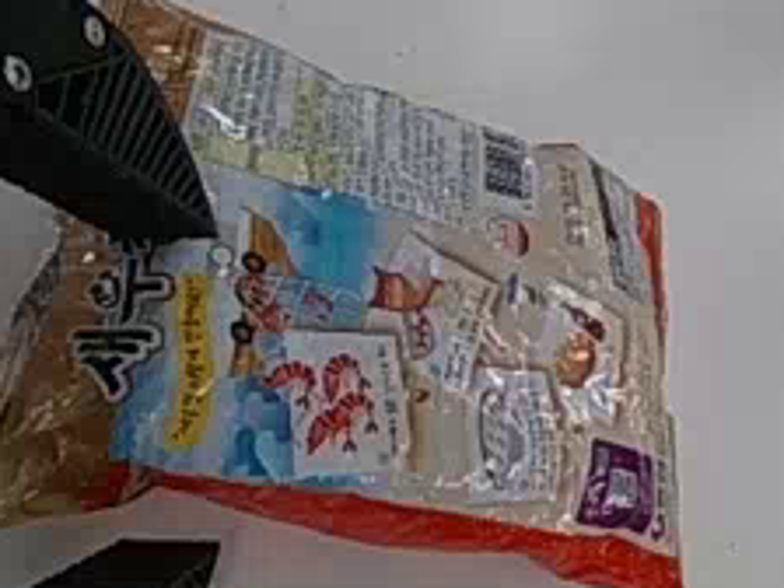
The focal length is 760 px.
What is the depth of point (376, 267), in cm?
20.8
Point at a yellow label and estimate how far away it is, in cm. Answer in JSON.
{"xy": [194, 288], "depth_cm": 18.2}
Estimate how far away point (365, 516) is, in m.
0.198
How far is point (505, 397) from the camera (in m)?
0.218
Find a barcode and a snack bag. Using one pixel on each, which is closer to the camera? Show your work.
Barcode: pixel (505, 176), depth: about 25.2 cm
Snack bag: pixel (369, 369), depth: about 19.7 cm
Comparison: 19.7 < 25.2
Closer to the camera: snack bag
